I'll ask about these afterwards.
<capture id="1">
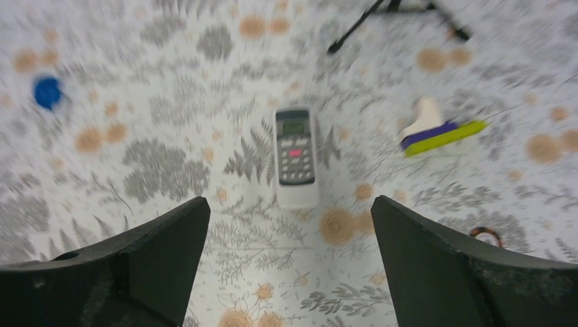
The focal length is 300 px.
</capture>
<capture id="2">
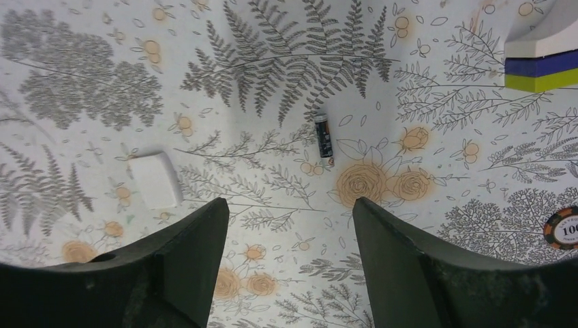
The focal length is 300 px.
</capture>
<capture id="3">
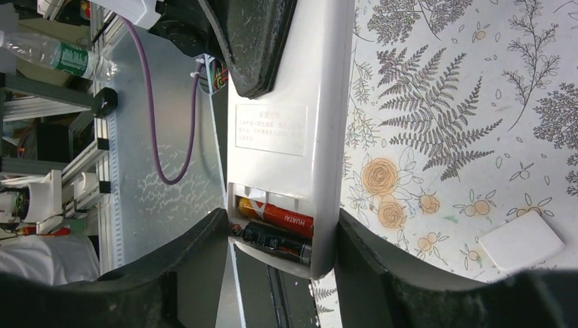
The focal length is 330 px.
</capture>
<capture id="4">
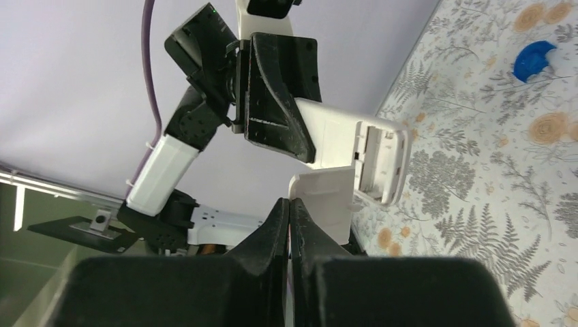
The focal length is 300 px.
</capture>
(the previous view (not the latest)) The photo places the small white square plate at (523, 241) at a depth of 26.2 cm.
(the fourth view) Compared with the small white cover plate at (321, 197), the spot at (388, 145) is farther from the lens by 3.1 cm.
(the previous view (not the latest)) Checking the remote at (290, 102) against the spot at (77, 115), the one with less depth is the remote at (290, 102).
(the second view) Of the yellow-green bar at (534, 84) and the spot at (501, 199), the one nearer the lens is the yellow-green bar at (534, 84).
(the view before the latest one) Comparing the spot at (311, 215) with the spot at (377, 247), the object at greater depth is the spot at (311, 215).
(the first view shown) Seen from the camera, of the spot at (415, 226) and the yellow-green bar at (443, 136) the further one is the yellow-green bar at (443, 136).
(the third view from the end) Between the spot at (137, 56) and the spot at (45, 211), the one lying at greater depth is the spot at (45, 211).
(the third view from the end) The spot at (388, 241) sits 9.5 cm from the camera.
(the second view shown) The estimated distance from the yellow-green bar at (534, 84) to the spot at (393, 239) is 16.5 cm.
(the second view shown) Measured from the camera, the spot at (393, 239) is 8.9 cm away.
